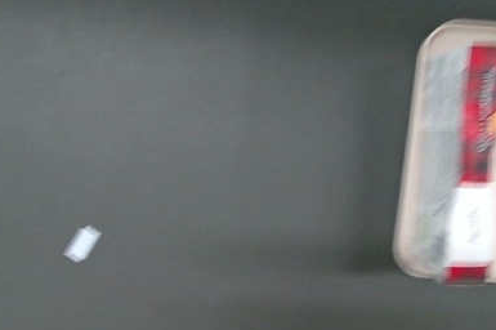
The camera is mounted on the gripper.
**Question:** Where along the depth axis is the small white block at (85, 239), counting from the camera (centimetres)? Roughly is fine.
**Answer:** 55 cm

